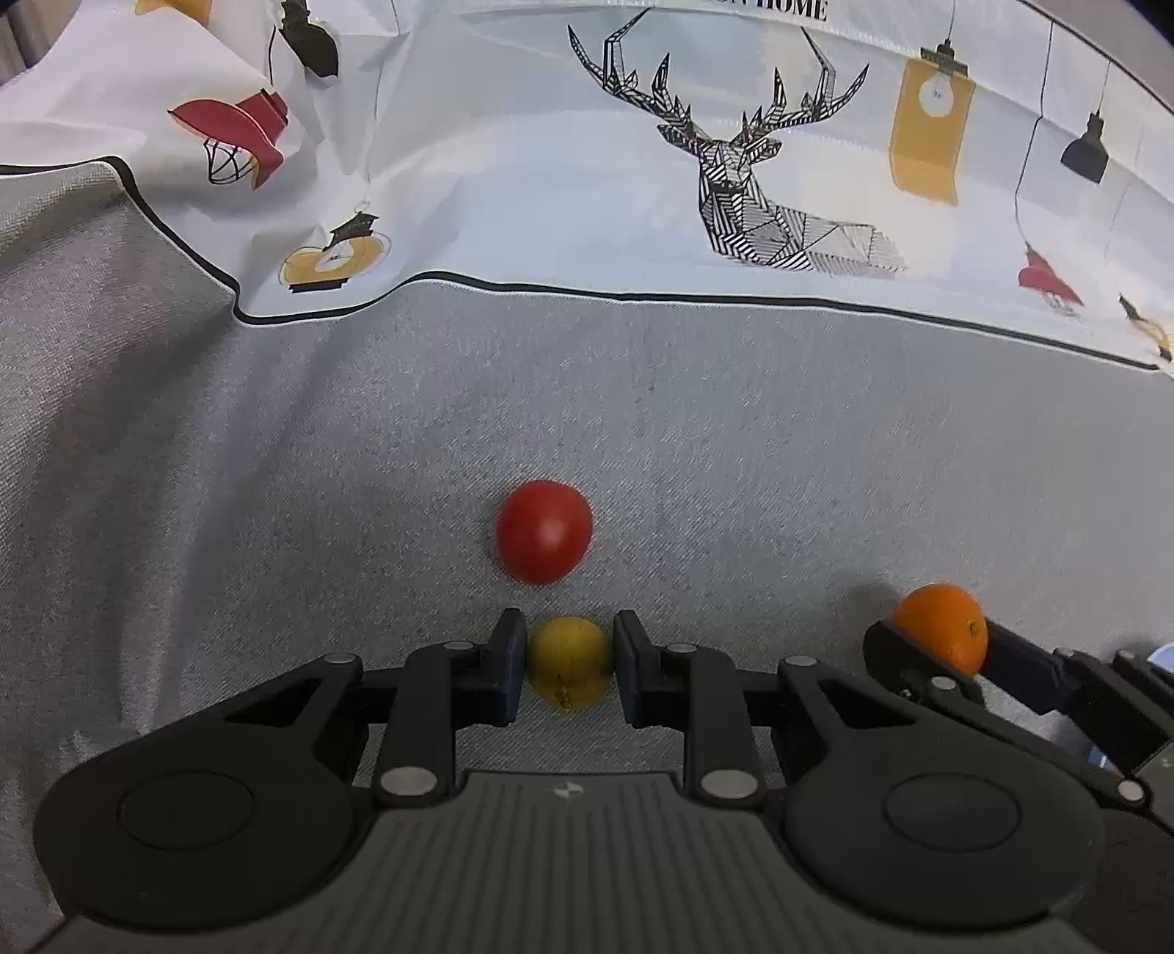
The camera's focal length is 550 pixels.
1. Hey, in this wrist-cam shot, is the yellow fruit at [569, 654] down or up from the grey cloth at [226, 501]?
down
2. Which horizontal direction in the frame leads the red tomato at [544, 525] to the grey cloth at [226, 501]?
left
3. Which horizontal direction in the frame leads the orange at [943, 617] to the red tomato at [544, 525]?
left
